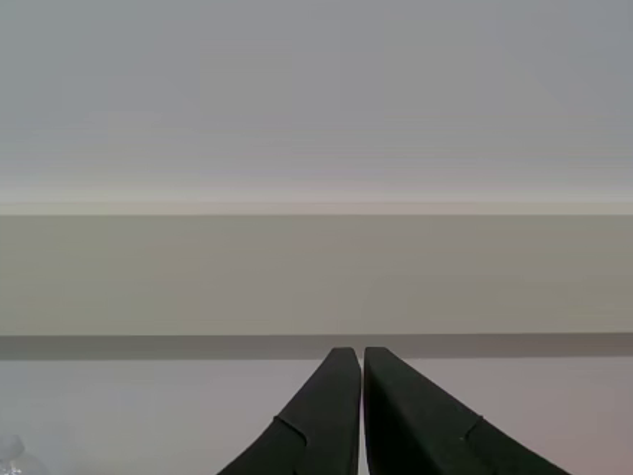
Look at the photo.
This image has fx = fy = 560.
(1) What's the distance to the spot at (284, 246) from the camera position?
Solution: 0.485 metres
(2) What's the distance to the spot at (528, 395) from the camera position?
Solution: 0.531 metres
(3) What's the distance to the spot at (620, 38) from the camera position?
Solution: 0.448 metres
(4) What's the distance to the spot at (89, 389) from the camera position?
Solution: 0.546 metres
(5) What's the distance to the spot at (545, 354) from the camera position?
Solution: 0.519 metres
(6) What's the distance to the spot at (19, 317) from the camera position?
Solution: 0.506 metres
